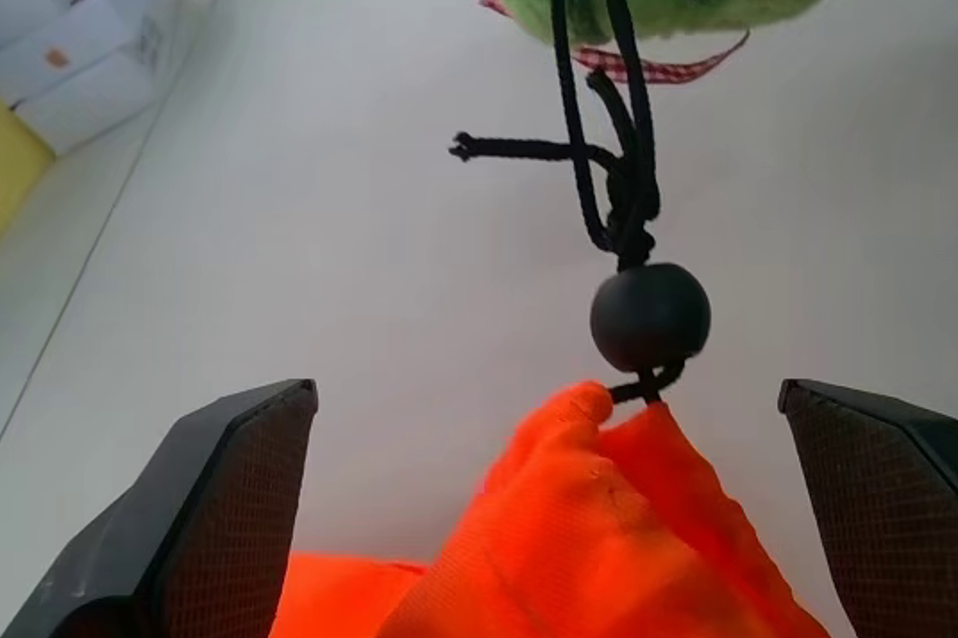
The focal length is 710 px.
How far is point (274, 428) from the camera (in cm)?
8.6
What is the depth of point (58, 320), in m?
0.32
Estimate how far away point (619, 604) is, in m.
0.09
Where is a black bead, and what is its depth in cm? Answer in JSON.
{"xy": [649, 310], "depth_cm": 9.8}
